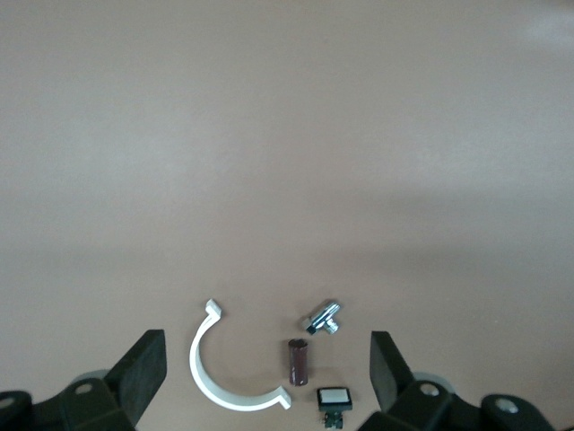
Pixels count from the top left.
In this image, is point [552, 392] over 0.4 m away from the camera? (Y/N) Y
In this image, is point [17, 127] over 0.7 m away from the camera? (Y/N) N
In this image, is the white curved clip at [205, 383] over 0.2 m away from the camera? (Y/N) Y
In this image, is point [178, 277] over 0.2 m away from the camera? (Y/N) Y
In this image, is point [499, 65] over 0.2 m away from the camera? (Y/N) Y
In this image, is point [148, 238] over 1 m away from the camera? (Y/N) N
